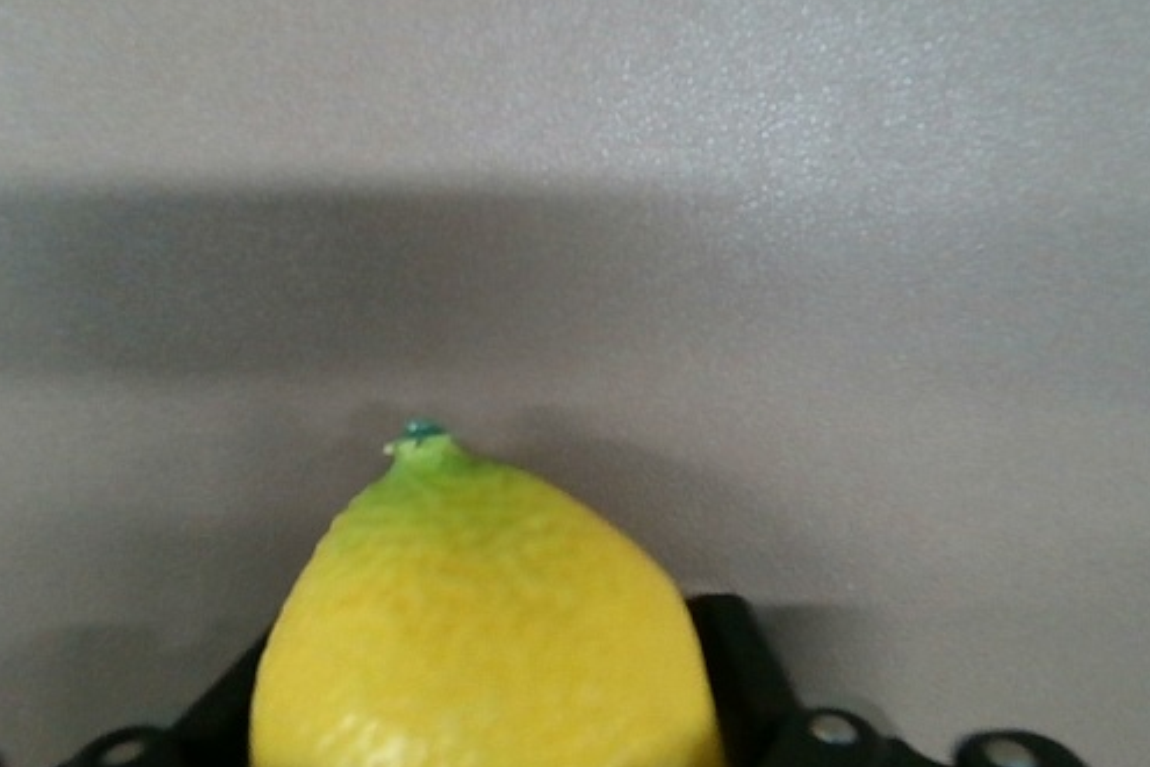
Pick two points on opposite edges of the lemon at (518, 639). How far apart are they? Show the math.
Actual size ≈ 5.4 cm
Opposite edges: (270, 639), (695, 639)
Size in the image = 695 − 270 = 425 px
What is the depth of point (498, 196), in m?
0.137
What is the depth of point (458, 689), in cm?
9.9
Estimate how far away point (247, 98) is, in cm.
13.4
